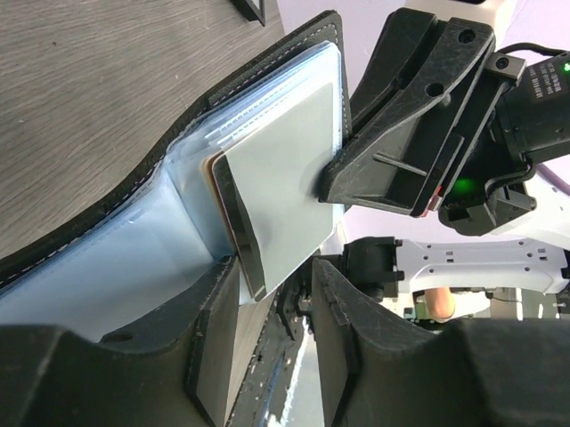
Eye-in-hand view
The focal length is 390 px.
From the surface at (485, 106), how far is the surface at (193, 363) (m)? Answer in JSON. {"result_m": 0.20}
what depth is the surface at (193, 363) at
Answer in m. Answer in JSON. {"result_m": 0.08}
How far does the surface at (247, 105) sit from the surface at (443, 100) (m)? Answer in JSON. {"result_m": 0.12}
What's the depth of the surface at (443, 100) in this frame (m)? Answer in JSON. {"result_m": 0.19}
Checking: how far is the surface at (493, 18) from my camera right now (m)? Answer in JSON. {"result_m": 0.20}
